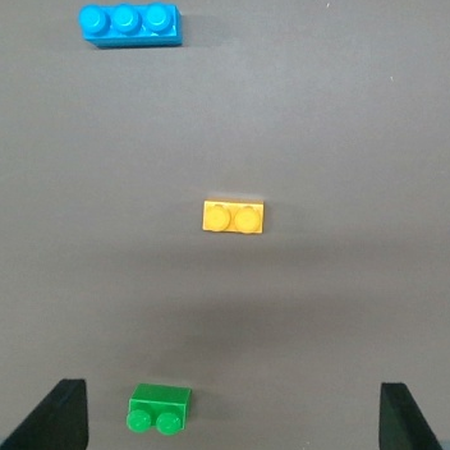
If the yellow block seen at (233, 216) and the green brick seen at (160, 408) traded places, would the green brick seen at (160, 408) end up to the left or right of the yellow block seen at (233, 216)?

right

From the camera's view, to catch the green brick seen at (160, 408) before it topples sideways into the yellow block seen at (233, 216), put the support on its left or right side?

right

